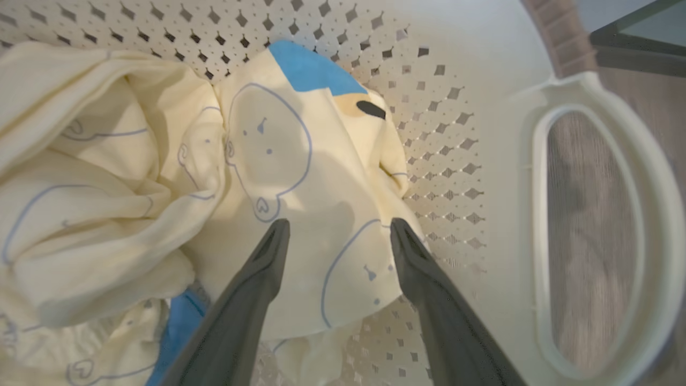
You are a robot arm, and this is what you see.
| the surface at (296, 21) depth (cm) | 11.5 |
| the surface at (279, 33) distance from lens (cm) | 12.3 |
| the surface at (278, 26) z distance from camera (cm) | 11.9 |
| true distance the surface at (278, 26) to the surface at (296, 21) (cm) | 1.0 |
